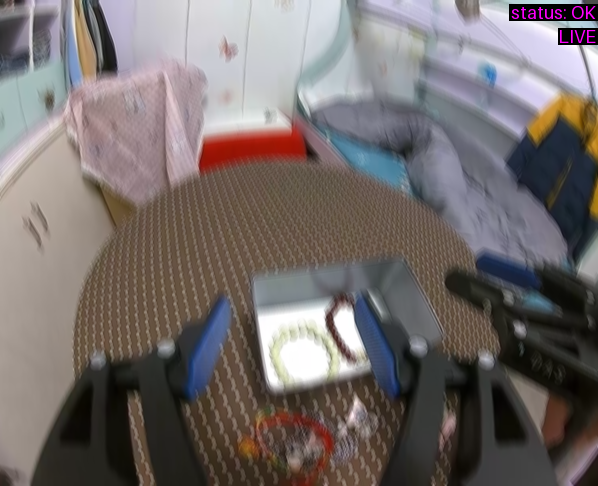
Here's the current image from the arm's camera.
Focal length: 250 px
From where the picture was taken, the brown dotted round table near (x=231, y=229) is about 12.3 in away.
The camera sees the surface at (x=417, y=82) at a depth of 65.1 in.
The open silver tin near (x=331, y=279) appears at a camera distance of 8.7 in.
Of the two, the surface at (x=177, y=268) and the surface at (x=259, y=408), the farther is the surface at (x=177, y=268).
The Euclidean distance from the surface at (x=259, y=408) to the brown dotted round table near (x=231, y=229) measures 8.6 in.
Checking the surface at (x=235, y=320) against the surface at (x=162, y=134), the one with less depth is the surface at (x=235, y=320).
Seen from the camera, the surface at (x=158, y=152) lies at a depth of 33.0 in.
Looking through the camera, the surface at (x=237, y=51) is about 46.6 in away.
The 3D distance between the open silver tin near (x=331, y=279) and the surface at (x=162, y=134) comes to 36.5 in.
